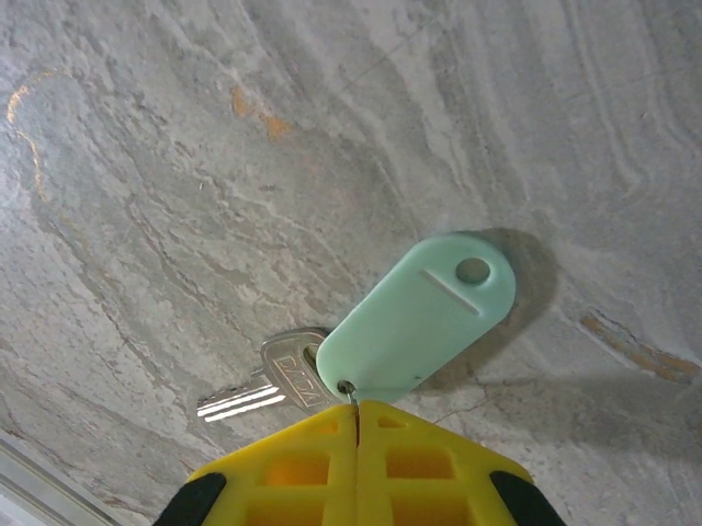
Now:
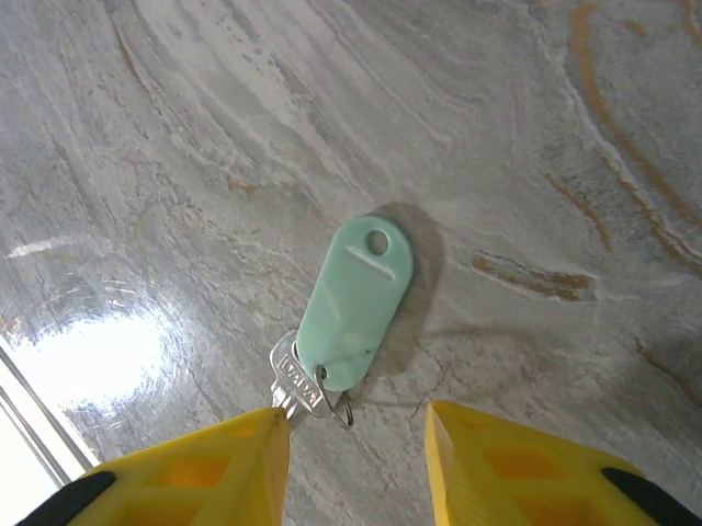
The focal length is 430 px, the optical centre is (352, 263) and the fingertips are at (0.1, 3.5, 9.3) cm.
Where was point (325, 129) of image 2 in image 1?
[452, 87]
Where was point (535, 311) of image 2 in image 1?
[621, 377]
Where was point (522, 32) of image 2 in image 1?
out of view
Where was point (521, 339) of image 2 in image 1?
[590, 394]
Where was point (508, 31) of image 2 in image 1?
out of view
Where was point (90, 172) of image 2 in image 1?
out of view
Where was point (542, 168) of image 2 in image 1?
out of view
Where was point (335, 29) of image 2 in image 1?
out of view
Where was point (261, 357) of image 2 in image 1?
[239, 334]
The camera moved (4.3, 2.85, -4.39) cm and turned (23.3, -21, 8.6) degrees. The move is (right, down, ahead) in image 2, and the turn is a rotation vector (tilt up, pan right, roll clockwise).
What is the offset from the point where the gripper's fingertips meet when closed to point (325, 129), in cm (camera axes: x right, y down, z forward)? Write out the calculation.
Match in image 1: (452, 87)
Lens distortion: small
Without the rotation = (452, 87) rotated by (-23.3, 21, -8.6) degrees = (607, 234)
Parallax in x = 607 − 325 = 282 px
Pixels from centre = 607 − 352 = 255 px
Depth = (focal length × move right − pixels from centre × move ahead) ÷ parallax = (430 × 4.3 − 255 × (-4.39)) ÷ 282 = (1849 − (-1119.45)) ÷ 282 = 2968.45 ÷ 282 = 10.5 cm
Right of the camera = (x − centre x) × depth ÷ focal length = (325 − 352) × 10.5 ÷ 430 = -0.7 cm
Down from the camera = (y − centre y) × depth ÷ focal length = (129 − 263) × 10.5 ÷ 430 = -3.3 cm
From the fingertips = (right, down, depth) − fingertips = (-0.7, -3.3, 10.5) − (0.1, 3.5, 9.3) = (-0.8, -6.8, 1.2) cm
Is that point where the fingertips would close? no
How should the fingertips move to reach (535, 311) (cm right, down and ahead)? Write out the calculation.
Match in image 1: (621, 377)
Lens distortion: small
Without the rotation = (621, 377) rotated by (-23.3, 21, -8.6) degrees = (1118, 629)
Parallax in x = 1118 − 535 = 583 px
Pixels from centre = 1118 − 352 = 766 px
Depth = (focal length × move right − pixels from centre × move ahead) ÷ parallax = (430 × 4.3 − 766 × (-4.39)) ÷ 583 = (1849 − (-3362.74)) ÷ 583 = 5211.74 ÷ 583 = 8.9 cm
Right of the camera = (x − centre x) × depth ÷ focal length = (535 − 352) × 8.9 ÷ 430 = 3.8 cm
Down from the camera = (y − centre y) × depth ÷ focal length = (311 − 263) × 8.9 ÷ 430 = 1.0 cm
From the fingertips = (right, down, depth) − fingertips = (3.8, 1.0, 8.9) − (0.1, 3.5, 9.3) = (3.7, -2.5, -0.4) cm
Is that point where the fingertips would close? no
